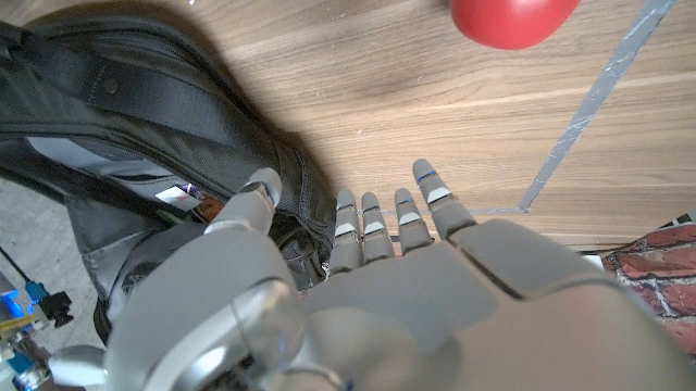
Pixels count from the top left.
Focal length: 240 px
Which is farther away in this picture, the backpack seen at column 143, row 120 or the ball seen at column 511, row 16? The backpack is further.
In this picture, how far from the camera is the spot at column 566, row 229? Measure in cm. Looks like 45.3 cm.
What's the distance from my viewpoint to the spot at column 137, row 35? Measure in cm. Close to 21.2 cm.
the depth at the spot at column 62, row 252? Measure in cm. That's 75.0 cm.
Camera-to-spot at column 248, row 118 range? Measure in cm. About 27.0 cm from the camera.
